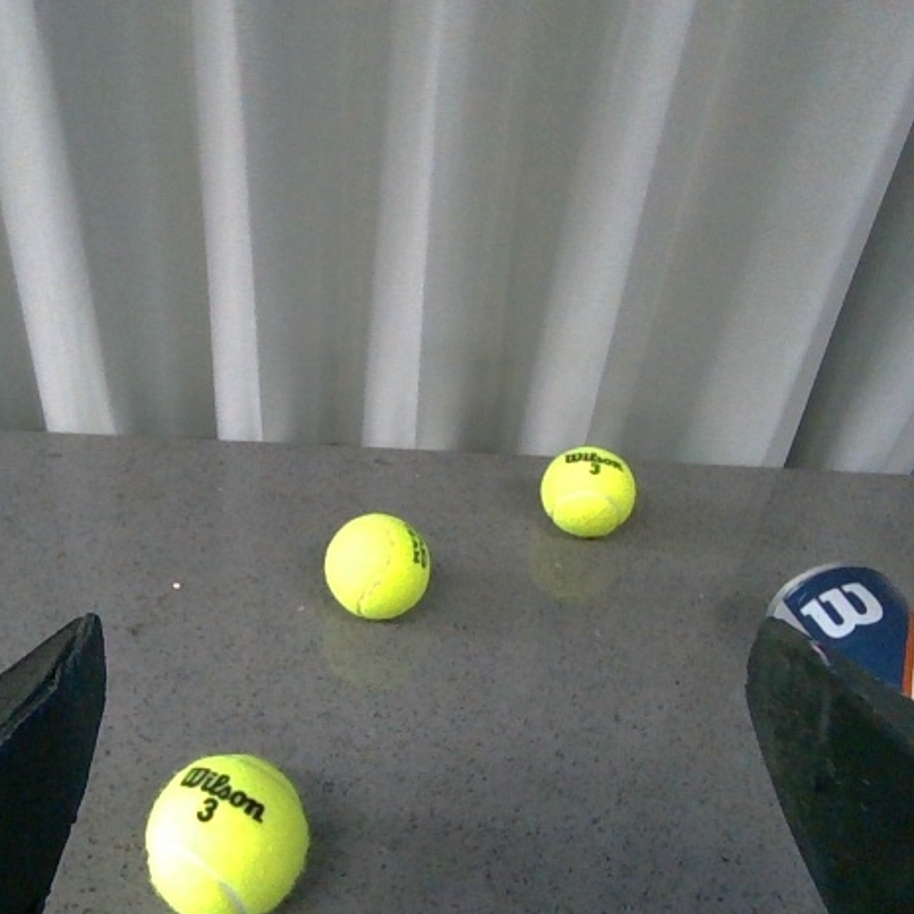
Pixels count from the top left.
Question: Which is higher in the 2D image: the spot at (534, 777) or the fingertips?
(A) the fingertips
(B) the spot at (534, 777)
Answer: (A)

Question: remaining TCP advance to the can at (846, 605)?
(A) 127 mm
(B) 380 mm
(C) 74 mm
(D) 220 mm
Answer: (D)

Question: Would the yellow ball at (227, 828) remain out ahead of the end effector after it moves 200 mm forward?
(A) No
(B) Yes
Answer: (A)

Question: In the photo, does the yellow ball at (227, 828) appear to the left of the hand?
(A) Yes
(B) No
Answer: (A)

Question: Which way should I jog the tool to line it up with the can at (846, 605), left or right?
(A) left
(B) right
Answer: (B)

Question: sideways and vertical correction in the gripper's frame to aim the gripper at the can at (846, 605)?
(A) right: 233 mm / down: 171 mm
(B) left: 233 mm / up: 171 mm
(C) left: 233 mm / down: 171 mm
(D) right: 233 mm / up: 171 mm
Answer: (A)

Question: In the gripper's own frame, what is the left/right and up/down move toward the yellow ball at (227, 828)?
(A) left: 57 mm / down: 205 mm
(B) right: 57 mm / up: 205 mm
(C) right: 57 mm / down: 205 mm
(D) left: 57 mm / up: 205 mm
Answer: (A)

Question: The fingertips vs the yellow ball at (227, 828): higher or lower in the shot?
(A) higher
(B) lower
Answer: (A)

